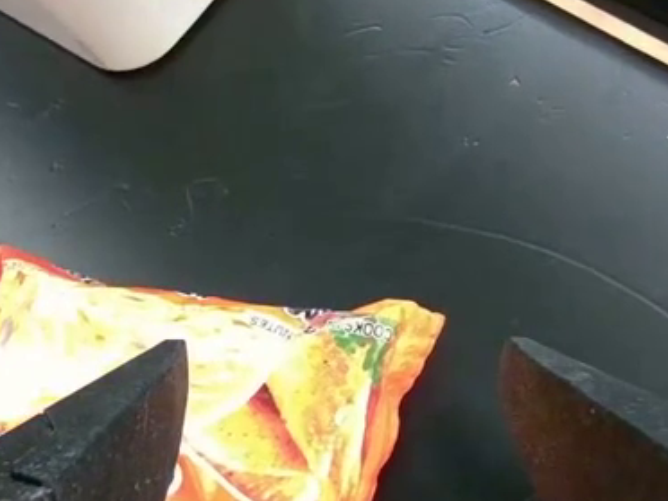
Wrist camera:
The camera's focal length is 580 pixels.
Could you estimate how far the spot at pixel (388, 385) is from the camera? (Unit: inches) 5.8 inches
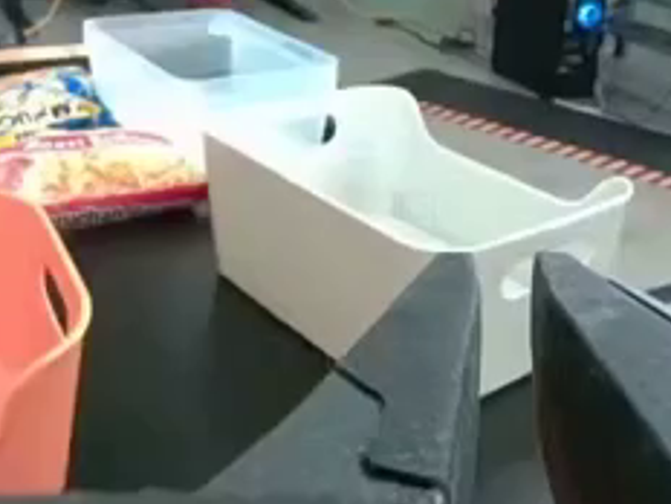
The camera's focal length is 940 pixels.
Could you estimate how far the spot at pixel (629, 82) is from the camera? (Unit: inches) 140.6 inches
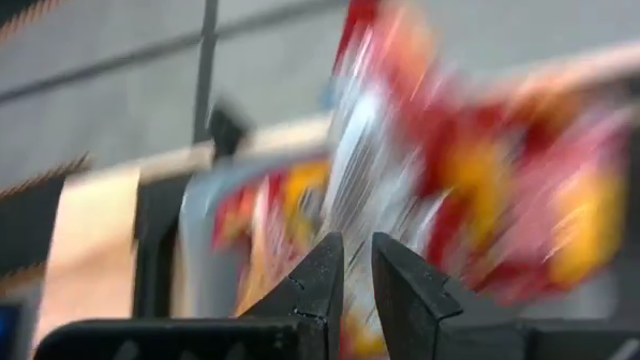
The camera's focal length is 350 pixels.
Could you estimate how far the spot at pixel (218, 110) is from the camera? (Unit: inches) 10.5 inches
